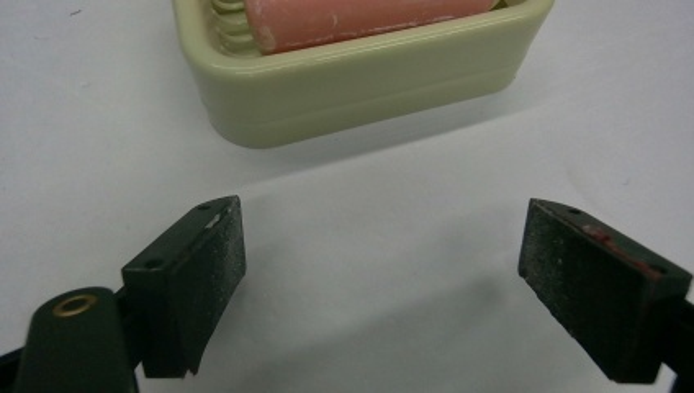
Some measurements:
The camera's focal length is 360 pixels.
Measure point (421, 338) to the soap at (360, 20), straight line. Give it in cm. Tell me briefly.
The distance of point (421, 338) from the soap at (360, 20) is about 9.3 cm.

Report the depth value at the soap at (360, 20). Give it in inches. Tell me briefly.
The soap at (360, 20) lies at roughly 4.0 in from the camera.

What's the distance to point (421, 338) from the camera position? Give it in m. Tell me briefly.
The distance between the lens and point (421, 338) is 0.100 m.

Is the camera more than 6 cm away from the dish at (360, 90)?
Yes.

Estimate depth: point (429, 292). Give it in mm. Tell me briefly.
The depth of point (429, 292) is 106 mm.

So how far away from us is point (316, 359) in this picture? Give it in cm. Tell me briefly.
Relative to the camera, point (316, 359) sits at a depth of 9.7 cm.

